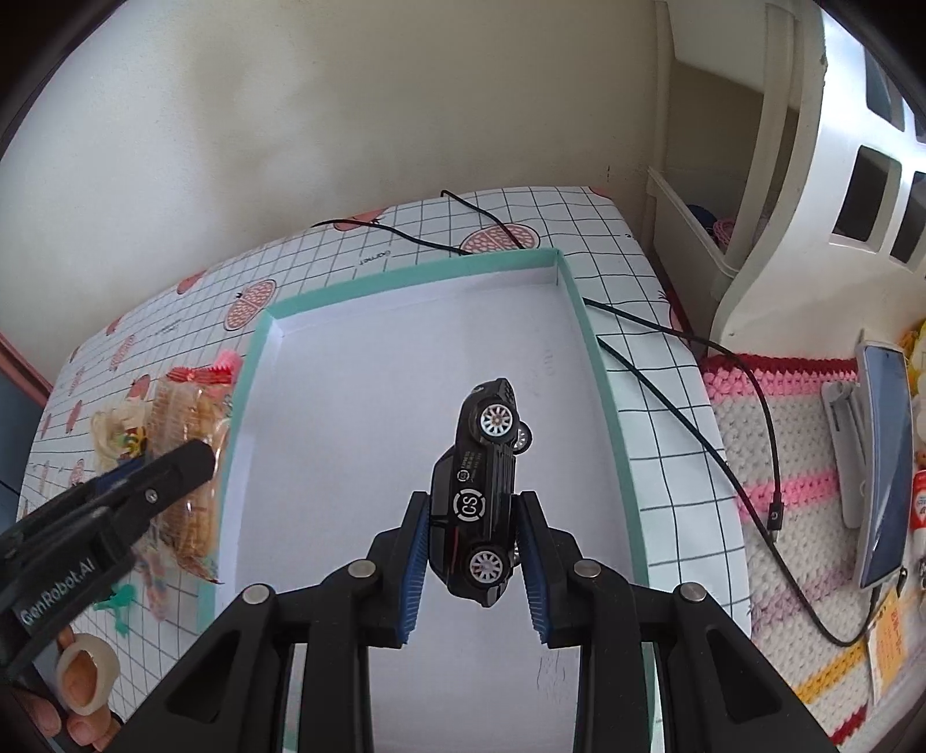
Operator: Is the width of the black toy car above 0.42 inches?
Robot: Yes
